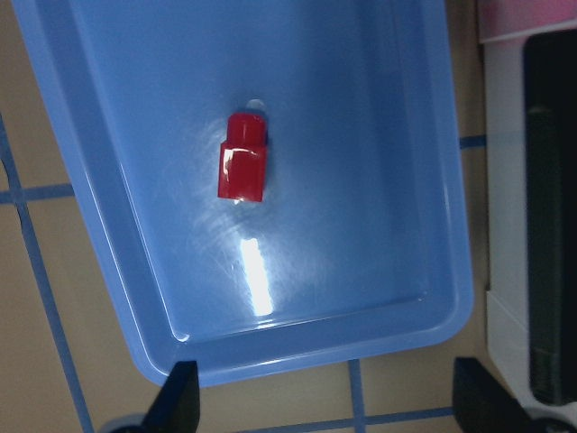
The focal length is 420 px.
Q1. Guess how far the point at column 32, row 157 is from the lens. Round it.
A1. 0.30 metres.

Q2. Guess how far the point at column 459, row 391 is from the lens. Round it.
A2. 0.14 metres.

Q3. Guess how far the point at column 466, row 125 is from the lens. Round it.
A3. 0.30 metres.

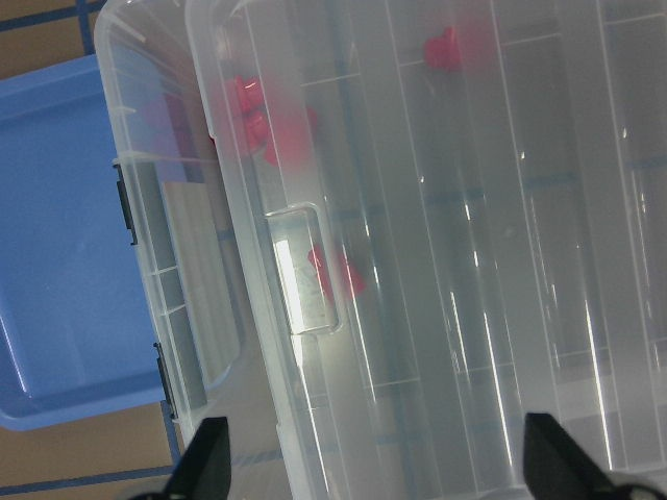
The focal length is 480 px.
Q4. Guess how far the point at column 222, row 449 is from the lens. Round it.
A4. 0.14 metres.

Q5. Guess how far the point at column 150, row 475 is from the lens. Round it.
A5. 0.52 metres.

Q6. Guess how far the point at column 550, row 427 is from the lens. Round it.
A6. 0.13 metres.

